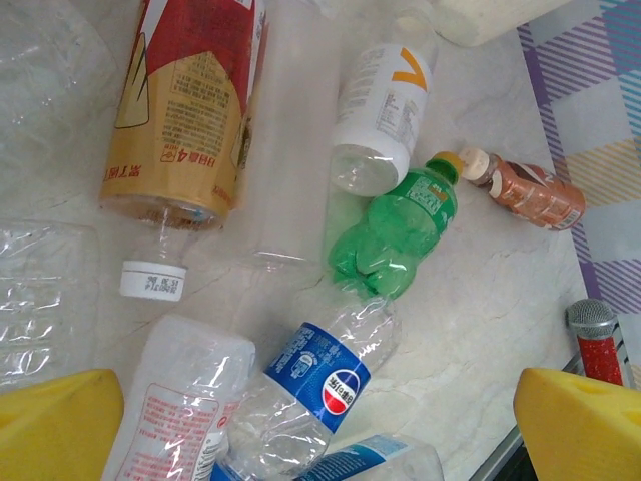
Input: Which would a tape measure from the camera show a bigger reading for, the brown bottle at pixel (x=526, y=190) or the blue-labelled bottle at pixel (x=321, y=376)?
A. the brown bottle
B. the blue-labelled bottle
Output: A.
Input: If we keep only the pixel columns to the right of the brown bottle at pixel (x=526, y=190)'s center, is the blue-labelled bottle at pixel (x=321, y=376)'s center kept?
A. no
B. yes
Output: A.
Input: If the blue-labelled bottle at pixel (x=321, y=376) were moved slightly leftward in the frame, would it get farther from the brown bottle at pixel (x=526, y=190) in the image?
A. yes
B. no
Output: A.
Input: Suppose a laser rangefinder on the camera measures both. Which reflection returns sooner, the brown bottle at pixel (x=526, y=190) or the blue-labelled bottle at pixel (x=321, y=376)?
A. the blue-labelled bottle
B. the brown bottle
Output: A.
Input: Would an arrow drawn from the gripper pointing toward the green bottle at pixel (x=396, y=225) aim to the right or left?
A. right
B. left
Output: A.
